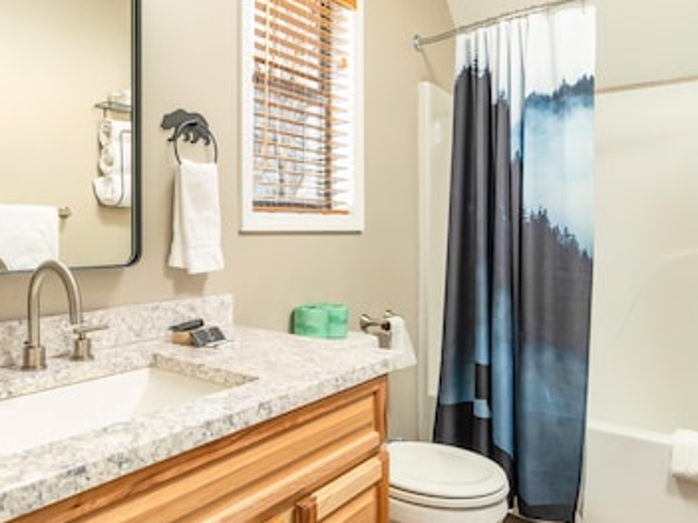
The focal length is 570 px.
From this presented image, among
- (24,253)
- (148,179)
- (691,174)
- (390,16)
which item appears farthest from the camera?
(691,174)

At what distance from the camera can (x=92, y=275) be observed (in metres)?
1.24

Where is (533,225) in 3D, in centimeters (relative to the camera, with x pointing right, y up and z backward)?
(68, 14, -224)

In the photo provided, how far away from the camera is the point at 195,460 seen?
2.63ft

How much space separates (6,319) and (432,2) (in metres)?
2.29

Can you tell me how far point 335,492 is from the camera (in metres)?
1.10

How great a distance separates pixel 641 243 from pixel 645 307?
31 cm

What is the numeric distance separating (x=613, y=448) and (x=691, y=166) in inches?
54.7

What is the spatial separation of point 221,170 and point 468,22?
1762 mm

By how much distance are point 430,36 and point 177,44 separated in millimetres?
1516

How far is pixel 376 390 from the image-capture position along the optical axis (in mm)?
1267

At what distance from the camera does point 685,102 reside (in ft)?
9.30

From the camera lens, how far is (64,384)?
1046mm

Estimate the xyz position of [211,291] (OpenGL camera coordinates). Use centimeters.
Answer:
(-39, -8, -155)

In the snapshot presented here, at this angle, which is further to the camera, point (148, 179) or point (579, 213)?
point (579, 213)

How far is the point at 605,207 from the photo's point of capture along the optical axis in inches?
120

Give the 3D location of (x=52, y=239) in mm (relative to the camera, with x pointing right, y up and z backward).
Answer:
(-637, 47, -1140)

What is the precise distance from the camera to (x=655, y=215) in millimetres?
2941

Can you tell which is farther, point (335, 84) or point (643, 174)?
point (643, 174)

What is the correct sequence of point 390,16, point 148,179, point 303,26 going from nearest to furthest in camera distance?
1. point 148,179
2. point 303,26
3. point 390,16

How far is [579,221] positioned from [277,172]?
1132mm

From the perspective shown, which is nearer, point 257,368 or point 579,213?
point 257,368

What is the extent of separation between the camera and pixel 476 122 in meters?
2.36
